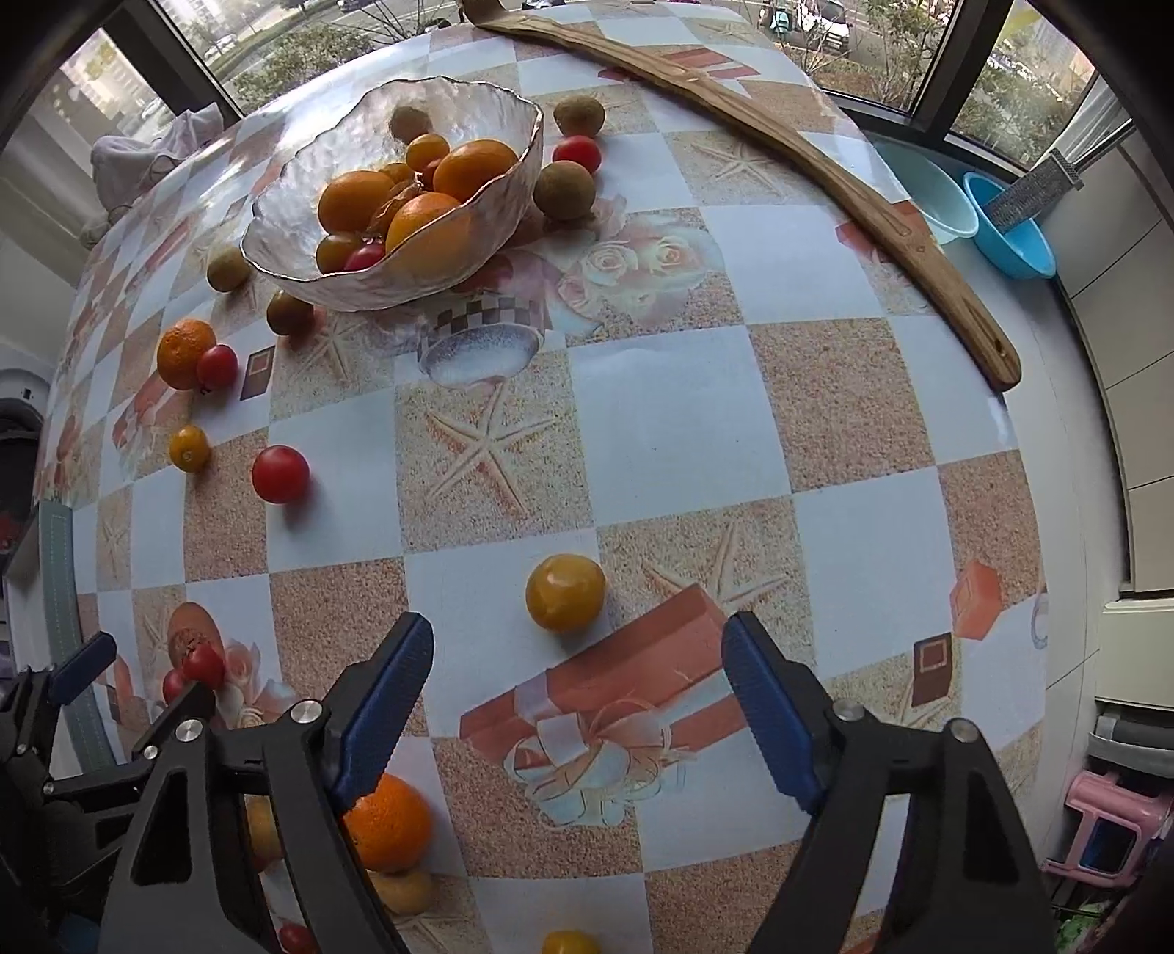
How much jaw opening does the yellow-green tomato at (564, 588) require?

approximately 2.2 cm

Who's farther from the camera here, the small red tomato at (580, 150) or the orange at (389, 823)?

the small red tomato

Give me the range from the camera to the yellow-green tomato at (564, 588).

approximately 12.4 cm

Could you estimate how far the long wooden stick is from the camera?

approximately 13.5 cm

